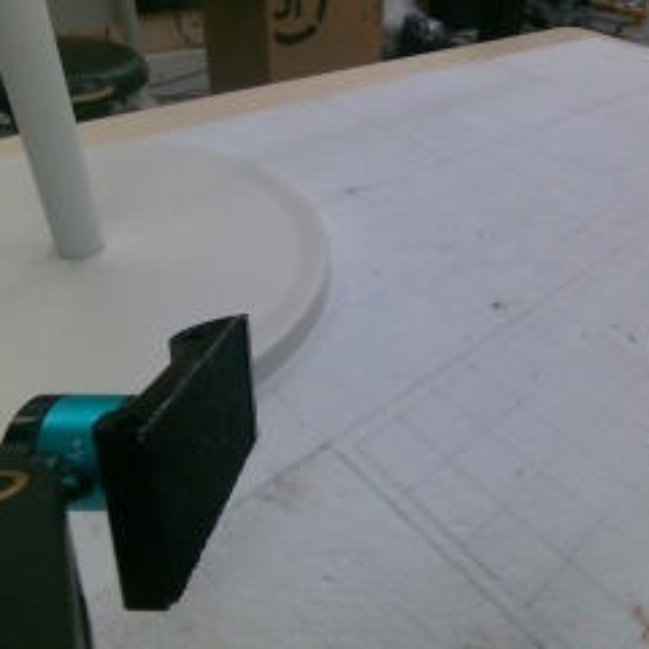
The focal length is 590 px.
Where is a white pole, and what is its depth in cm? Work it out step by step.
Location: (52, 174)
Edges: (22, 132), (71, 118)
Apparent size = √((71 − 22)² + (132 − 118)²) = 51 px
Real size ≈ 1.8 cm
Depth = focal length × real size ÷ apparent size = 590 × 1.8 ÷ 51 = 20.8 cm
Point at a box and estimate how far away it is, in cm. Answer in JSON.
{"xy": [277, 39], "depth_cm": 171.9}
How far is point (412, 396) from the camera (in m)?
0.218
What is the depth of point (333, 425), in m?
0.204
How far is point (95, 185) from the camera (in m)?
0.292
